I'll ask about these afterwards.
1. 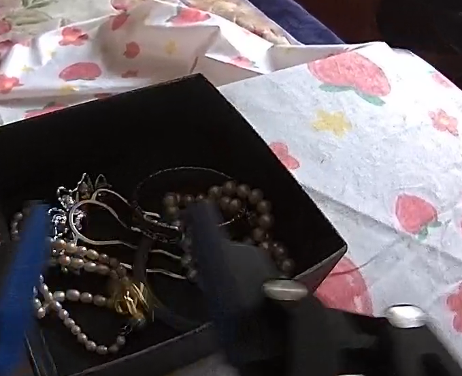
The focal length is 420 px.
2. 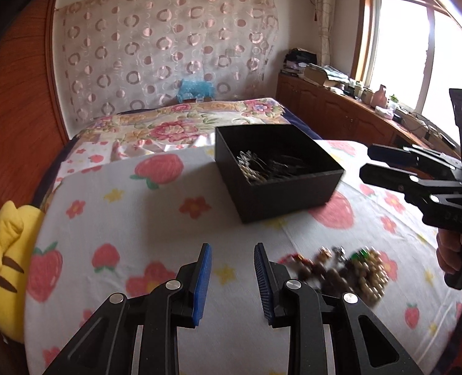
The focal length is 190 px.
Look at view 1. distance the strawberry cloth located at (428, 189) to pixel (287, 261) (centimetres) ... 14.2
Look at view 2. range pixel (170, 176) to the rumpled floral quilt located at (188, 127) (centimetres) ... 85.2
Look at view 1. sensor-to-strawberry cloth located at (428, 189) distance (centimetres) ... 27.9
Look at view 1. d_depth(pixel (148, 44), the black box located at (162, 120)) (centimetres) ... 50.2
